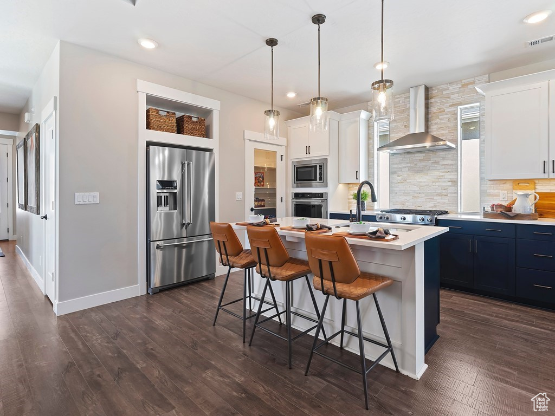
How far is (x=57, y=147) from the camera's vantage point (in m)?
2.98

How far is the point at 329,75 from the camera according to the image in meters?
3.91

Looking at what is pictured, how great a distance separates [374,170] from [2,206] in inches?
345

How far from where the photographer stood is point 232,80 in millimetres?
4055

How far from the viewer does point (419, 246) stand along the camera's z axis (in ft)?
6.38

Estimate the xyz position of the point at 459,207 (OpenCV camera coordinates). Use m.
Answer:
(2.55, 0.00, 4.12)

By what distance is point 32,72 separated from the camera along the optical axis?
12.5 ft

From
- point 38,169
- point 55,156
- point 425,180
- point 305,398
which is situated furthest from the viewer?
point 425,180

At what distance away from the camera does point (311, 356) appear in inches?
76.3

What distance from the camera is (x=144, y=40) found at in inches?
117

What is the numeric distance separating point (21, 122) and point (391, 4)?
6.54m

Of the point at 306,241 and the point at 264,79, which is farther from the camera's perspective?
the point at 264,79

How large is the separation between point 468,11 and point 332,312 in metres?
2.80

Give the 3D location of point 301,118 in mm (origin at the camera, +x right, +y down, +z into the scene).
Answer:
(405, -1542, 5062)

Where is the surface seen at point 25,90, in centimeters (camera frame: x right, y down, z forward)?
(-384, -180, 449)

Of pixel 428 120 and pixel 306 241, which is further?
pixel 428 120

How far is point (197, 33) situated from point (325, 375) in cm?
316

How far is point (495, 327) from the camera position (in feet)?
8.72

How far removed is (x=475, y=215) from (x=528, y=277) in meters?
0.92

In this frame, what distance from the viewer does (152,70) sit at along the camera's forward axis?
365 cm

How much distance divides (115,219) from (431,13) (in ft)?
12.3

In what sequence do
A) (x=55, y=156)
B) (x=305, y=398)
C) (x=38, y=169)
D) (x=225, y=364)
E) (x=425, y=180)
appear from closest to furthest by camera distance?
(x=305, y=398), (x=225, y=364), (x=55, y=156), (x=38, y=169), (x=425, y=180)

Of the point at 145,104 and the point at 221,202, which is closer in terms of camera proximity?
the point at 145,104
